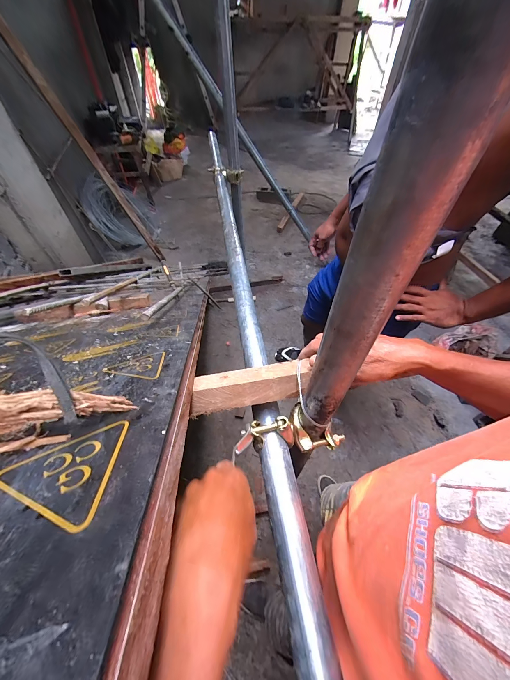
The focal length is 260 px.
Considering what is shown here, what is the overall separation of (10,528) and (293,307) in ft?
6.19

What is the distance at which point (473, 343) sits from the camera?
66.19 inches

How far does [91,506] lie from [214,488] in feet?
0.39

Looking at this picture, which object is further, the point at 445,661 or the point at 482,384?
the point at 482,384

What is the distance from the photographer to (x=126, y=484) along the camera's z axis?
147 mm

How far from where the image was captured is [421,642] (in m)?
0.19

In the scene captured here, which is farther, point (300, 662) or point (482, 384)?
point (482, 384)

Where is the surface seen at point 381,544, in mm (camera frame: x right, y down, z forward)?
(140, 226, 284)

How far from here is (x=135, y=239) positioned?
2256 millimetres

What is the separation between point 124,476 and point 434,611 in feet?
0.82

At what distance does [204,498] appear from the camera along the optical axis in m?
0.22

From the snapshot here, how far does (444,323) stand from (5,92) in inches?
90.66

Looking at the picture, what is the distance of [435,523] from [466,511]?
4.1cm

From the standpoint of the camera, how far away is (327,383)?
28.2 cm

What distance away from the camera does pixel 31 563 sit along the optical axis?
11.1 cm

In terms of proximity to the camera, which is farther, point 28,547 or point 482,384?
point 482,384

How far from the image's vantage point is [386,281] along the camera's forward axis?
170mm

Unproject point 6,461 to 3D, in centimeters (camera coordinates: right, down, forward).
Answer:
(-17.0, 8.3, 17.5)

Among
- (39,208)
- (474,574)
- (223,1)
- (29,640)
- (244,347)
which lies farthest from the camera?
(39,208)

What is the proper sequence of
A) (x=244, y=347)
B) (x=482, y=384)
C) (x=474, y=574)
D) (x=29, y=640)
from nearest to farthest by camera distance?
(x=29, y=640), (x=474, y=574), (x=482, y=384), (x=244, y=347)

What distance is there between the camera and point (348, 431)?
1353 mm

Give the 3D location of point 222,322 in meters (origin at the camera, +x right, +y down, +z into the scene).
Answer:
(-0.230, -0.126, 1.807)
